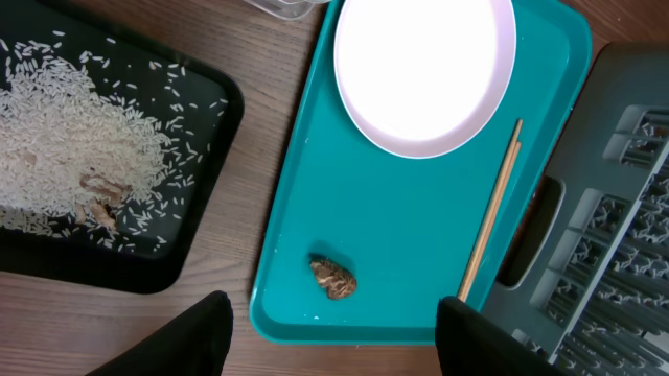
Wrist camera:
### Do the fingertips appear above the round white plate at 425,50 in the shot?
No.

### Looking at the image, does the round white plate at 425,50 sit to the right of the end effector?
yes

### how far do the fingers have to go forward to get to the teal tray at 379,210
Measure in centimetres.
24.4 centimetres in the pointing direction.

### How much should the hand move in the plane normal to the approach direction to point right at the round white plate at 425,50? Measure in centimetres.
You'd move 8.5 centimetres to the right and 4.9 centimetres up.

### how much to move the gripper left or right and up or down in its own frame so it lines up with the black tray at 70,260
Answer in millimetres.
The alignment correction needed for the black tray at 70,260 in gripper coordinates is 211 millimetres to the left and 98 millimetres down.

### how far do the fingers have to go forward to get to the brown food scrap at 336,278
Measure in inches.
Looks like 7.6 inches.

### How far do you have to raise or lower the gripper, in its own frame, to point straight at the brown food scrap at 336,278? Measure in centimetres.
The TCP, moving up or down in the end effector's frame to center on the brown food scrap at 336,278, needs to go 15.8 centimetres down.

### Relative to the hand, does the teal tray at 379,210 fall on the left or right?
From what I can see, right.

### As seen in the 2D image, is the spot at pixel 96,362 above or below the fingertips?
In the 2D image, the spot at pixel 96,362 is below the fingertips.

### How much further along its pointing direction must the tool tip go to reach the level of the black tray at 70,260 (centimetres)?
14.4 centimetres.

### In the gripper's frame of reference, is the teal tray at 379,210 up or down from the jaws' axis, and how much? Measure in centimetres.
The up/down offset of the teal tray at 379,210 from the tool axis, in gripper coordinates, is 10.8 centimetres down.

